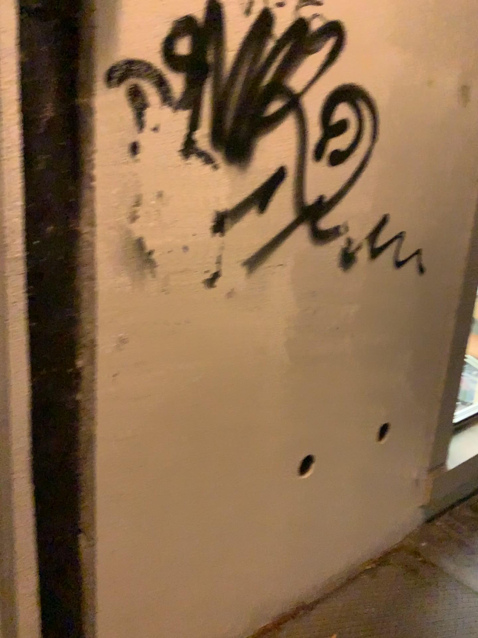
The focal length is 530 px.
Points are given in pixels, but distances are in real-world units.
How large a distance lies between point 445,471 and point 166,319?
5.30 feet

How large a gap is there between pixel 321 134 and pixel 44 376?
82 centimetres

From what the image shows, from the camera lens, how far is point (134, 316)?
105cm

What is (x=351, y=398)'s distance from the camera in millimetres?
1624

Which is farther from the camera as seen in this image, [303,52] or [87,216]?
[303,52]

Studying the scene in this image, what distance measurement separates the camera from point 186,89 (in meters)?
1.03

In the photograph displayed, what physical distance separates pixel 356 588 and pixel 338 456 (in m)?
0.52

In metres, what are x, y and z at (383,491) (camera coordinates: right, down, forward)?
(0.52, 0.64, 1.91)

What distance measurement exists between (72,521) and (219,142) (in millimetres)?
832

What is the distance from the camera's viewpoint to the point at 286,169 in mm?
1216

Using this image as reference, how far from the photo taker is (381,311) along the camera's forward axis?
1.62 m

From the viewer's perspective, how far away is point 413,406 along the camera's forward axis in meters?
1.90

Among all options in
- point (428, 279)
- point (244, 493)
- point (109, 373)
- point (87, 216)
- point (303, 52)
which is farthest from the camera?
point (428, 279)

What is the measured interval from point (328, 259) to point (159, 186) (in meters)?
0.55

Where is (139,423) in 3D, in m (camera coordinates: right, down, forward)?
(-0.21, 0.23, 1.12)

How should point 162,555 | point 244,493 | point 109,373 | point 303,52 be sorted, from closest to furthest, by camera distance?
point 109,373
point 303,52
point 162,555
point 244,493

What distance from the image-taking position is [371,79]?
1.33m

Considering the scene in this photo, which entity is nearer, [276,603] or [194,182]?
[194,182]

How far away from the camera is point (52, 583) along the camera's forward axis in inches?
42.7

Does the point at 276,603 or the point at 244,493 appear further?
the point at 276,603

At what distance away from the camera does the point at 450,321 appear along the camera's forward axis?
6.33 ft

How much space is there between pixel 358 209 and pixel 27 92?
875 millimetres

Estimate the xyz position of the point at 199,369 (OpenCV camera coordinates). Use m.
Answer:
(-0.09, 0.13, 1.19)
